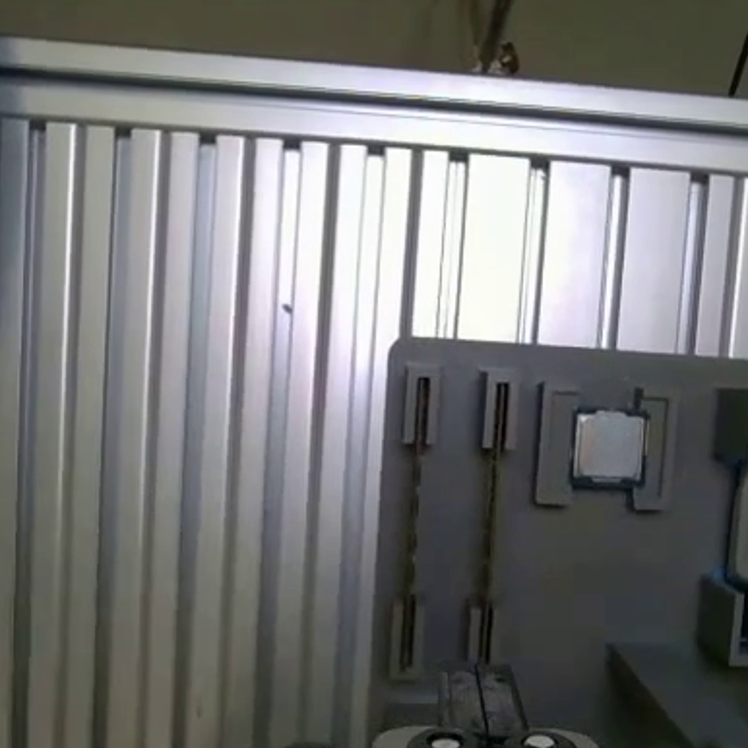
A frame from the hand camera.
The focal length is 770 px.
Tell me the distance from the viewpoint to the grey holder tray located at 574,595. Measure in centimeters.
From the lens, the grey holder tray located at 574,595 is about 37.4 centimeters away.

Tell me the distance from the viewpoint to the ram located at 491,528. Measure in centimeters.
From the lens, the ram located at 491,528 is about 36.6 centimeters away.

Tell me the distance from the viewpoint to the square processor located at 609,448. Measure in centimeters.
From the lens, the square processor located at 609,448 is about 35.9 centimeters away.

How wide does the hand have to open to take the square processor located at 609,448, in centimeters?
A grasp on the square processor located at 609,448 requires a jaw opening of about 3.4 centimeters.

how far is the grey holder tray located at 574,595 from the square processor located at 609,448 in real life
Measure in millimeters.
The distance from the square processor located at 609,448 to the grey holder tray located at 574,595 is 75 millimeters.

